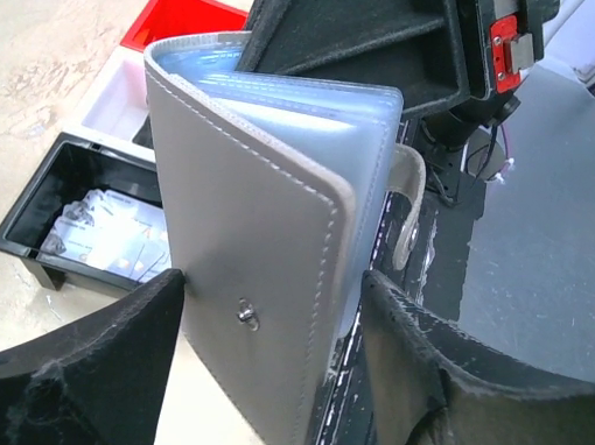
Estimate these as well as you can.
Q1. Work out whether the point at column 275, row 251 or the point at column 134, row 96 is the more distant one. Reply in plain English.
A1. Of the point at column 275, row 251 and the point at column 134, row 96, the one farther from the camera is the point at column 134, row 96.

Q2. I need to know which of the holder at pixel column 252, row 213 and the point at column 489, row 189 is farther from the camera. Reply in plain English.
A2. Of the holder at pixel column 252, row 213 and the point at column 489, row 189, the one farther from the camera is the point at column 489, row 189.

Q3. For the point at column 28, row 346 and the point at column 226, row 176, whose distance to the camera is larger? Reply in plain English.
A3. Comparing how far the point at column 28, row 346 and the point at column 226, row 176 are from the camera, the farther is the point at column 226, row 176.

Q4. Give the depth of the point at column 6, row 21 relative to the camera. [metres] Reply in plain English.
A4. Relative to the camera, the point at column 6, row 21 sits at a depth of 0.537 meters.

Q5. depth from camera for the point at column 466, row 40
[metres] Reply in plain English.
A5. From where the picture was taken, the point at column 466, row 40 is about 0.121 meters away.

Q6. What is the distance between the holder at pixel column 252, row 213 and the point at column 6, row 21, measured point to point in metres? Reply in plain English.
A6. The segment joining the holder at pixel column 252, row 213 and the point at column 6, row 21 has a length of 0.598 meters.

